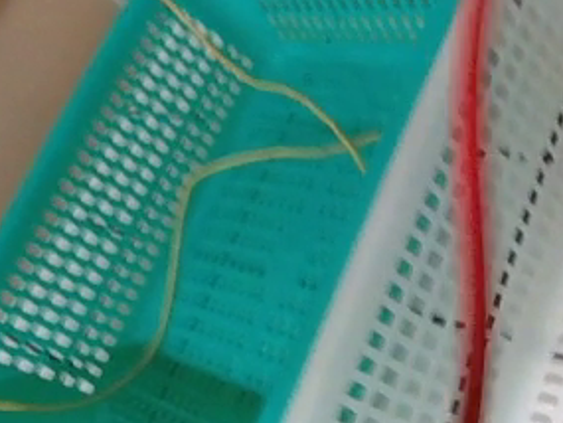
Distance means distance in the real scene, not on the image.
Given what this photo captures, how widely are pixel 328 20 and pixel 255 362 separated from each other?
0.740 feet

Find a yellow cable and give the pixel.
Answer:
(180, 216)

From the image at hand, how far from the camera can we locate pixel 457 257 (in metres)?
0.33

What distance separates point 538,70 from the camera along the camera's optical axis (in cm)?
35.3

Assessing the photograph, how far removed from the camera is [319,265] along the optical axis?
0.46m

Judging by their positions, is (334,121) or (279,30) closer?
(334,121)

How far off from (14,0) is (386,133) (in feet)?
1.52

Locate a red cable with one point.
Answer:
(471, 224)

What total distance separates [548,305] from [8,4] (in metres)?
0.53

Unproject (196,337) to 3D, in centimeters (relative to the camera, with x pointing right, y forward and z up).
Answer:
(-5.1, 50.0, -7.8)

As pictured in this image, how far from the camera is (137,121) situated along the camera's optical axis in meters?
0.53

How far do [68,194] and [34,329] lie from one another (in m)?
0.08

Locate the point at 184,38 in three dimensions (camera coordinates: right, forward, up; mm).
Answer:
(-63, 542, 116)

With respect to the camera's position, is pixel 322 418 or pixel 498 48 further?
pixel 498 48

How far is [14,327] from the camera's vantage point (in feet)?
1.62

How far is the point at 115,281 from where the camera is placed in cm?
52.8

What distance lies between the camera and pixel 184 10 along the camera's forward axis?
53.2 cm

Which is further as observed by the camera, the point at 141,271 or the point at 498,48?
the point at 141,271

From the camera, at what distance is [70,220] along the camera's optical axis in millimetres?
507
